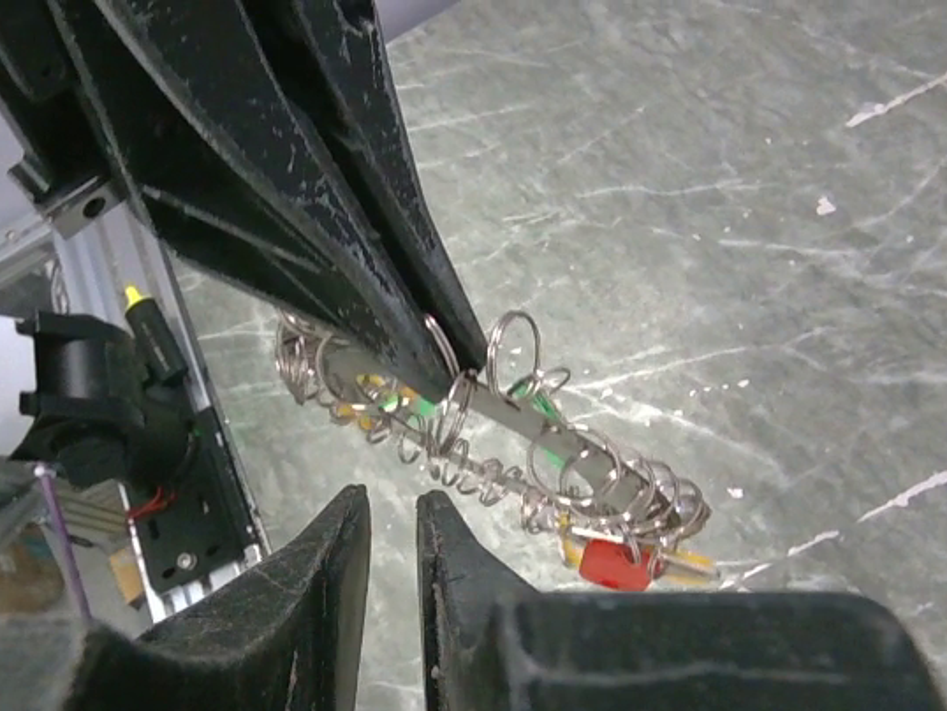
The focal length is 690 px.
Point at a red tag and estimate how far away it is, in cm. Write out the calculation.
Position in the image: (608, 562)
Opposite edges: (584, 558), (648, 574)
Apparent size = sqrt((648 - 584)**2 + (574 - 558)**2) = 66 px
True size ~ 1.9 cm
Distance = focal length * true size / apparent size = 690 * 1.9 / 66 = 19.9 cm
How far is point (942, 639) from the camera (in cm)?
36.4
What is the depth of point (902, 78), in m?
0.47
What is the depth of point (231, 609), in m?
0.08
